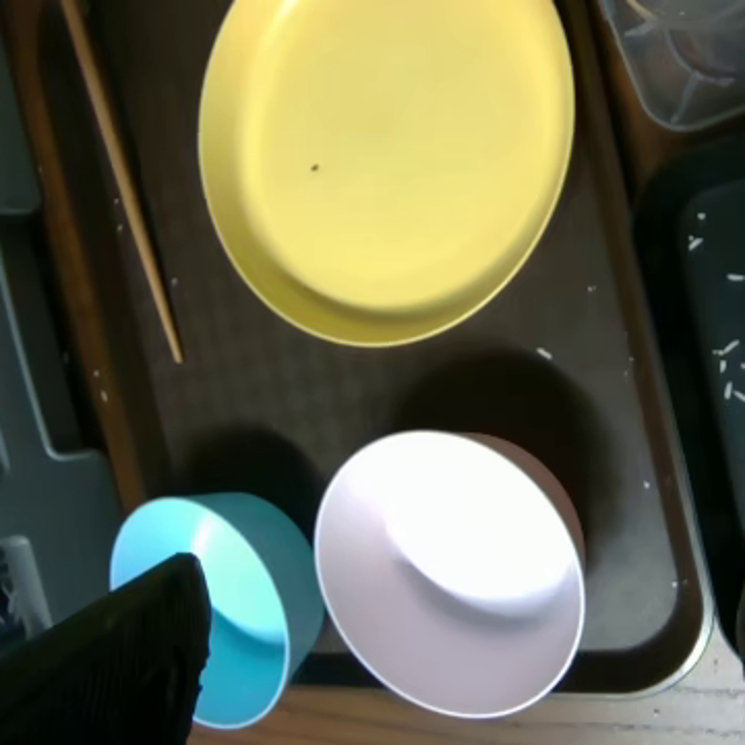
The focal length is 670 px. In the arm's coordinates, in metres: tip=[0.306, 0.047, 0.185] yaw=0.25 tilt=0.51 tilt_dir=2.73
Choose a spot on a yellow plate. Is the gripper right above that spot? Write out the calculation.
Yellow plate: pixel (385, 104)
Where the gripper would land: (656, 409)
Error right in the image ≈ -0.124 m
Error up in the image ≈ 0.126 m
Image right, in the arm's axes = (cos(yaw), sin(yaw)) = (cos(0.25), sin(0.25)) = (0.969, 0.247)
Image up, in the arm's axes = (-sin(yaw), cos(yaw)) = (-0.247, 0.969)
Move = error right × image right + error up × image up = -0.124 × (0.969, 0.247) + 0.126 × (-0.247, 0.969) = (-0.151, 0.091) m
New position = tip + move = (0.306, 0.047) + (-0.151, 0.091) = (0.155, 0.138) m
Distance to move = √((-0.151)² + 0.091²) = 0.176 m
Lined up (within 0.02 m)? 0.176 ≥ 0.02, so no
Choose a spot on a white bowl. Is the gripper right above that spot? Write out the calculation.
White bowl: pixel (445, 545)
Where the gripper would land: (656, 409)
Error right in the image ≈ -0.094 m
Error up in the image ≈ -0.074 m
Image right, in the arm's axes = (cos(yaw), sin(yaw)) = (cos(0.25), sin(0.25)) = (0.969, 0.247)
Image up, in the arm's axes = (-sin(yaw), cos(yaw)) = (-0.247, 0.969)
Move = error right × image right + error up × image up = -0.094 × (0.969, 0.247) + (-0.074) × (-0.247, 0.969) = (-0.073, -0.095) m
New position = tip + move = (0.306, 0.047) + (-0.073, -0.095) = (0.233, -0.048) m
Distance to move = √((-0.073)² + (-0.095)²) = 0.120 m
Lined up (within 0.02 m)? 0.120 ≥ 0.02, so no
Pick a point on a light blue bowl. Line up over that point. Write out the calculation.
Light blue bowl: pixel (230, 528)
Where the gripper would land: (656, 409)
Error right in the image ≈ -0.185 m
Error up in the image ≈ -0.066 m
Image right, in the arm's axes = (cos(yaw), sin(yaw)) = (cos(0.25), sin(0.25)) = (0.969, 0.247)
Image up, in the arm's axes = (-sin(yaw), cos(yaw)) = (-0.247, 0.969)
Move = error right × image right + error up × image up = -0.185 × (0.969, 0.247) + (-0.066) × (-0.247, 0.969) = (-0.163, -0.110) m
New position = tip + move = (0.306, 0.047) + (-0.163, -0.110) = (0.143, -0.063) m
Distance to move = √((-0.163)² + (-0.110)²) = 0.197 m
Lined up to begin with (within 0.02 m)? 0.197 ≥ 0.02, so no
